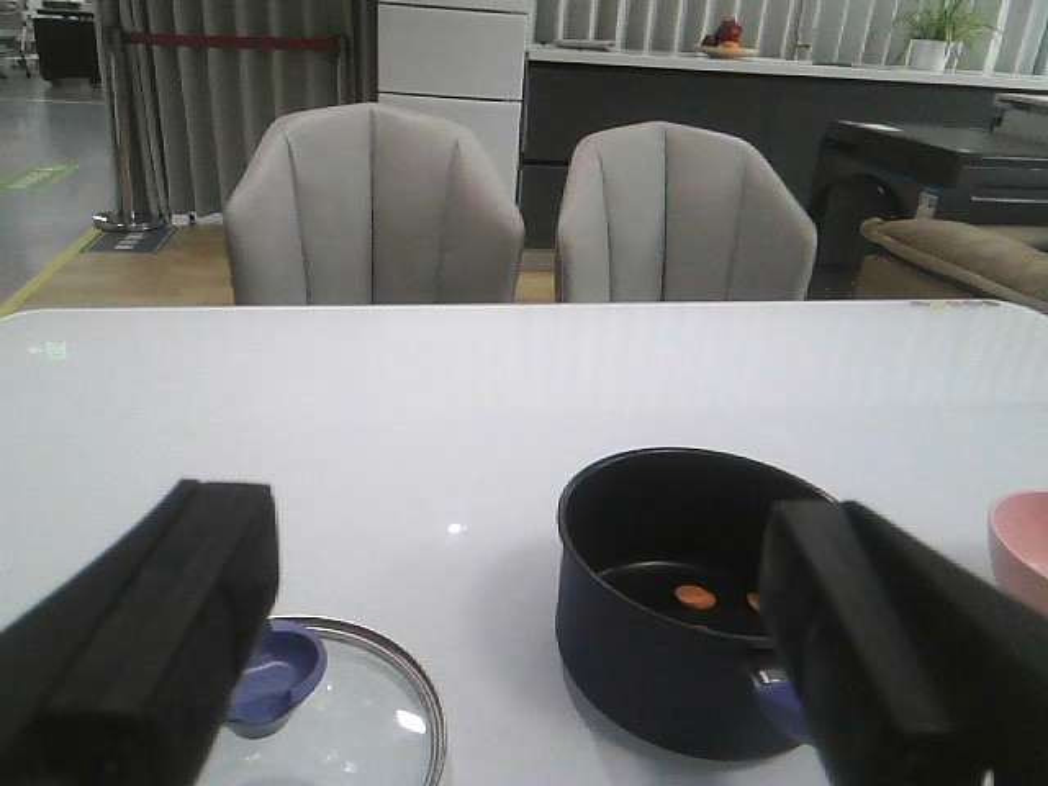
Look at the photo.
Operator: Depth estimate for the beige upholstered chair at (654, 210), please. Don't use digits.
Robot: one hundred forty-six centimetres
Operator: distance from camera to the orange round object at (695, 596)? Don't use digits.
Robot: fifty-one centimetres
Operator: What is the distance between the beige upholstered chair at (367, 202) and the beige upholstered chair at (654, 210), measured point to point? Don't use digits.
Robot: fifty-one centimetres
